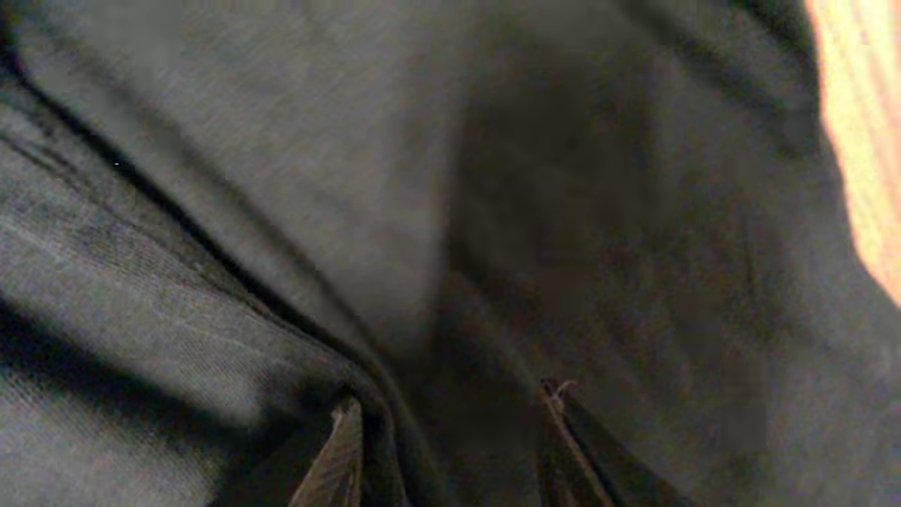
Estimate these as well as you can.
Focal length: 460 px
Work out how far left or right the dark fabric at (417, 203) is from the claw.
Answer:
Left by 0.7 cm.
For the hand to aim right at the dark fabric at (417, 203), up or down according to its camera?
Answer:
Up.
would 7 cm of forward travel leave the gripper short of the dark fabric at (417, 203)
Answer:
Nope.
